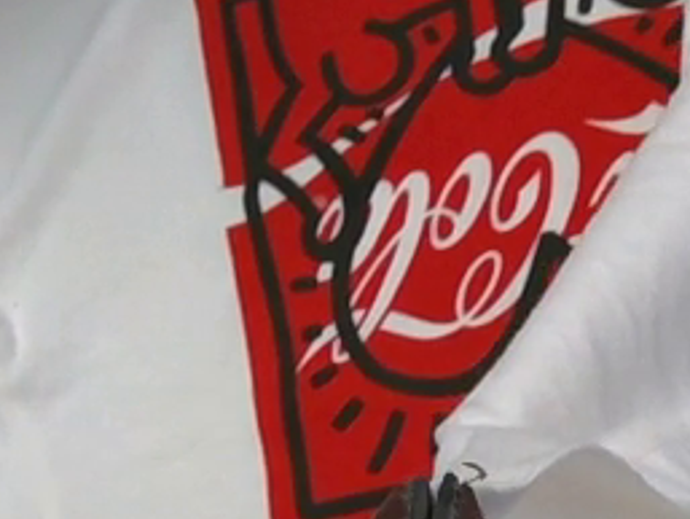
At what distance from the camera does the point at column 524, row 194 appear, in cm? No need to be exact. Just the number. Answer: 40
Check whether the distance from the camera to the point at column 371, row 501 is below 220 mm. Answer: No
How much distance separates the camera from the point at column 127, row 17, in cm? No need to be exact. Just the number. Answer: 49
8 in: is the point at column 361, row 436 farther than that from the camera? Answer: Yes
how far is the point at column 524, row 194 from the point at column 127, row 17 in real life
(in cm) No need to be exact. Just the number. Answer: 20
